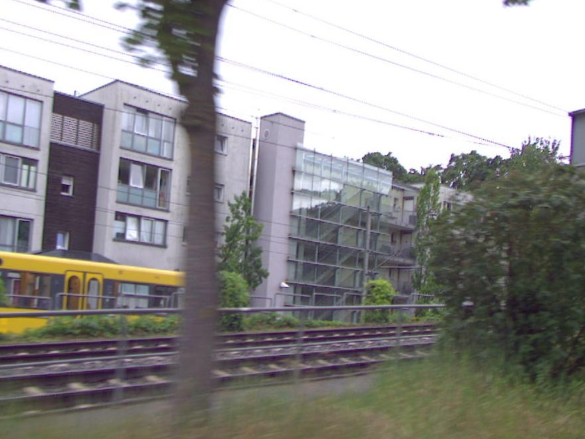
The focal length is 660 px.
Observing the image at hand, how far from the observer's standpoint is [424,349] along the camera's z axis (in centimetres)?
703

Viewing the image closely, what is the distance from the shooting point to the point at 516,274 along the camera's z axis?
24.2ft

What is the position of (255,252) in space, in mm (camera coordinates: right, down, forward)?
(-1881, 1627, 33450)

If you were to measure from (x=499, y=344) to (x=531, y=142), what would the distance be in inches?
3035

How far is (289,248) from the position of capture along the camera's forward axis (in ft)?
135

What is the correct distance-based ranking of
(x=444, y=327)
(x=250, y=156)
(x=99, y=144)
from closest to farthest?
(x=444, y=327) < (x=99, y=144) < (x=250, y=156)

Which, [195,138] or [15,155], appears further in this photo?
[15,155]

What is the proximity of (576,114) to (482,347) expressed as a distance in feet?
13.0

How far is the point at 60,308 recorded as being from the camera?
594 cm

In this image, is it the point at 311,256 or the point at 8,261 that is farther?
the point at 311,256

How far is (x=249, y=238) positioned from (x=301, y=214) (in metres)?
5.62

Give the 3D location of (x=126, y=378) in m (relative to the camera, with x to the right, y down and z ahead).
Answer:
(-2.45, 2.25, 9.44)

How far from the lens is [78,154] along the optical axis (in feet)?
109

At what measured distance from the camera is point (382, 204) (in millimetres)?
47958

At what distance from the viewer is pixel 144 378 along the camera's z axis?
9693 mm

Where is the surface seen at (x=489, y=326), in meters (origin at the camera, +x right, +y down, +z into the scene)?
(2.03, 1.08, 7.05)

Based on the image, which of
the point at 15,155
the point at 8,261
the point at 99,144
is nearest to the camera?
the point at 8,261

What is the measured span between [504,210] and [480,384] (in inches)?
63.5

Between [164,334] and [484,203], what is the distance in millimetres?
10486

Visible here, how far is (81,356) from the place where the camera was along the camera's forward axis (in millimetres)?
6096

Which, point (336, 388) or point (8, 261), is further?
point (8, 261)

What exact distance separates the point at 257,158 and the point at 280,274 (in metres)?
7.18

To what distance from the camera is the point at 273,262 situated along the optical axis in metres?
40.1
